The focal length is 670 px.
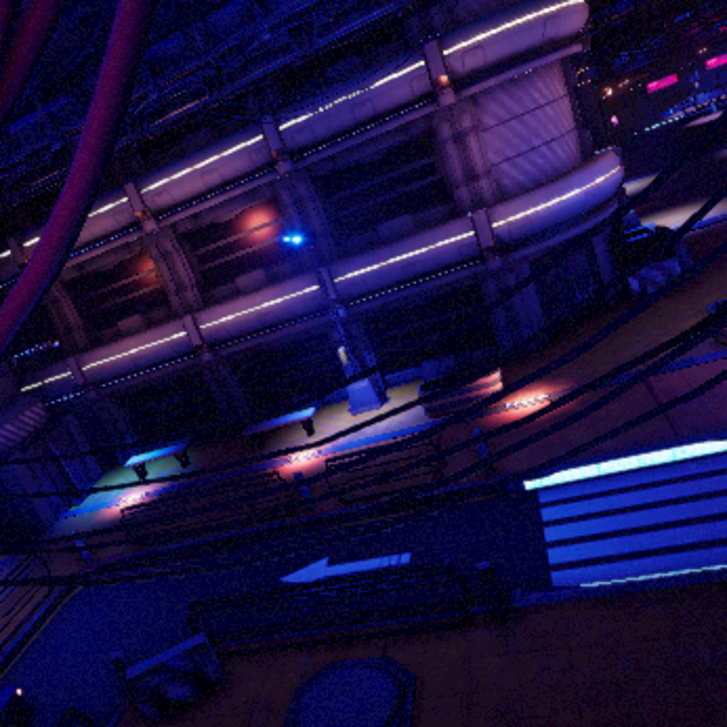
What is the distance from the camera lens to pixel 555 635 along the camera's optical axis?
10110mm

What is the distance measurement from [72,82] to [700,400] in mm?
14989

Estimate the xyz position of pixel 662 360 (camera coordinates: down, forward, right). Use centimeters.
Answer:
(0, 290, 117)

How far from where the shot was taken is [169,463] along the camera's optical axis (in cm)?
2362

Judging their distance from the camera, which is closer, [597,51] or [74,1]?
[74,1]

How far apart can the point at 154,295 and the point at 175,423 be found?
16.5 ft

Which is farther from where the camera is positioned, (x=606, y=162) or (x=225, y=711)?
(x=606, y=162)

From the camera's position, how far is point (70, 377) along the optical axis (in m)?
23.7

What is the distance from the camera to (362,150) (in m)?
21.0

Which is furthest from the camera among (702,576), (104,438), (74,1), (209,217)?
(104,438)

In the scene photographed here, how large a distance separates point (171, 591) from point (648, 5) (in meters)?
27.8

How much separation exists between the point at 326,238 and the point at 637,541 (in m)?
13.2

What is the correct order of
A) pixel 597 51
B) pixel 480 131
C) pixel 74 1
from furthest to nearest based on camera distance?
1. pixel 597 51
2. pixel 480 131
3. pixel 74 1

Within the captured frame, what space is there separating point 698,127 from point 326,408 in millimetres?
46721

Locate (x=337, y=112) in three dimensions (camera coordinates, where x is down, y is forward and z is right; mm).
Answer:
(-6992, 19615, -905)

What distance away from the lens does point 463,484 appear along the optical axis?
15.3 m

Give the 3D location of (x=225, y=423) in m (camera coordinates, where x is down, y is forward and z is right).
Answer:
(0.36, 3.82, -0.82)

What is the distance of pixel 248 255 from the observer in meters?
22.6

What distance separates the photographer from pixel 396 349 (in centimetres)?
2295

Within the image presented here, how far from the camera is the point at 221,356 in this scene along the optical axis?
76.9 ft

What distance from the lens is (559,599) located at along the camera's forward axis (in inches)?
426

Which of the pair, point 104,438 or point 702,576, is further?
point 104,438

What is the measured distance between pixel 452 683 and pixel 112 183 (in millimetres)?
19159
